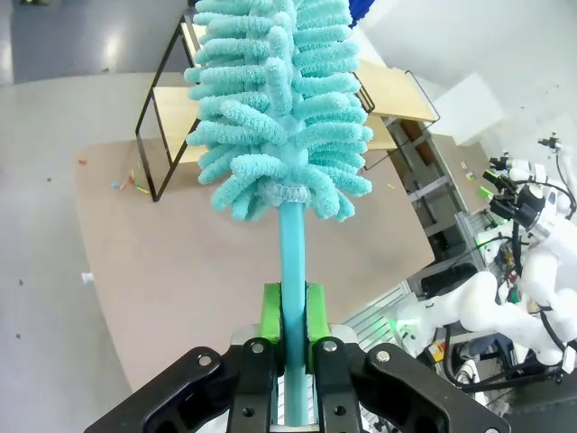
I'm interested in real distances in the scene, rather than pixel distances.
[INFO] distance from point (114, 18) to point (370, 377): 264.1 cm
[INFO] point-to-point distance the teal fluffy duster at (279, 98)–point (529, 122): 364.5 cm
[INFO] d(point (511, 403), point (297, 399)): 418.9 cm
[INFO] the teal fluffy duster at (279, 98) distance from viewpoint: 11.1 cm
